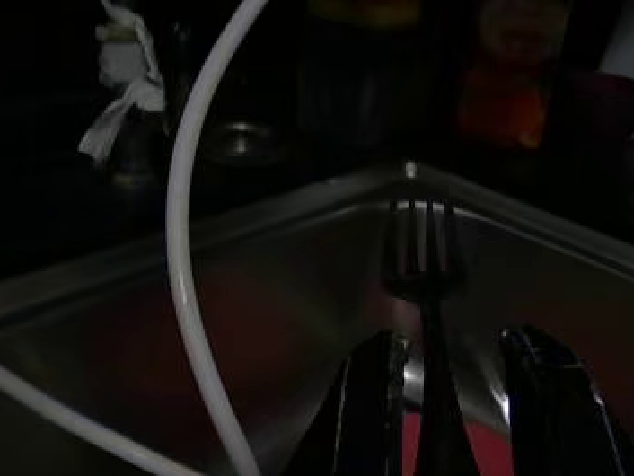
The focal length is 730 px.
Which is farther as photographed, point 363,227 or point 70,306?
point 363,227

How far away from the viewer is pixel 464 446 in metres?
0.093

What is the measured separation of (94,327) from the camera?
447 mm

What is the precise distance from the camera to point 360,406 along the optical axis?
0.287 ft

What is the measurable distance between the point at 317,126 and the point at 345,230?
0.104 m

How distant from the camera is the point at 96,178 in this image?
513 millimetres

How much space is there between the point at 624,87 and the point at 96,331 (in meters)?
0.542

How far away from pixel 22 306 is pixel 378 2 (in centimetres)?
35.7

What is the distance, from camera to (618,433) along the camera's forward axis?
77mm

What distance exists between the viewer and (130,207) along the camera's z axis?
1.599ft

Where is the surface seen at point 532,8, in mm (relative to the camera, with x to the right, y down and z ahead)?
(186, -199, 621)

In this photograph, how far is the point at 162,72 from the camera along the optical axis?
47.3cm

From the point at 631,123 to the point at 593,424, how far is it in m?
0.663

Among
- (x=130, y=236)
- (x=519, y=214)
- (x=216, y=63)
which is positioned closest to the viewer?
(x=216, y=63)

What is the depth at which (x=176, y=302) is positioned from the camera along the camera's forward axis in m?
0.347

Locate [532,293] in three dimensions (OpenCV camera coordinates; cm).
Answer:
(17.5, 4.5, 57.8)

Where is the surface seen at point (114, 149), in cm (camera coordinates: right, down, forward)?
(-13.2, -5.7, 49.5)

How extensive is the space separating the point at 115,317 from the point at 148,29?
178 mm

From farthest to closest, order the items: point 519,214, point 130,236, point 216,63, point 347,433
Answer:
point 519,214, point 130,236, point 216,63, point 347,433

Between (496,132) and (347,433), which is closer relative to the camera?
(347,433)

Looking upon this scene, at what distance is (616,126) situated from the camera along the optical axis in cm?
66.8

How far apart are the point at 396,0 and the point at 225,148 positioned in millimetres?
190

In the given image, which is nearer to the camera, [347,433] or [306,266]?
[347,433]
